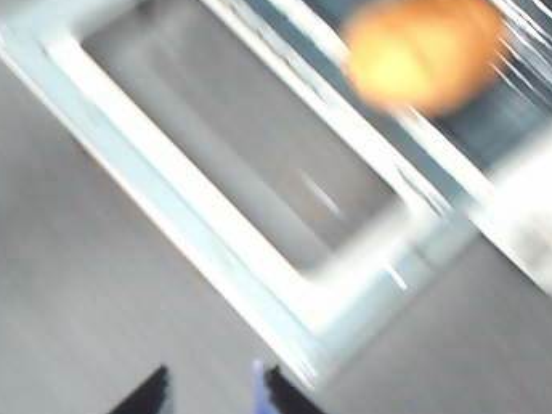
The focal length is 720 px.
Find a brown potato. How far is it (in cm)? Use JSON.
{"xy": [424, 45], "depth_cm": 39.2}
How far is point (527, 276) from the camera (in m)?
0.47
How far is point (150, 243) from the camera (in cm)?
43.8
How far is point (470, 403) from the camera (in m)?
0.44
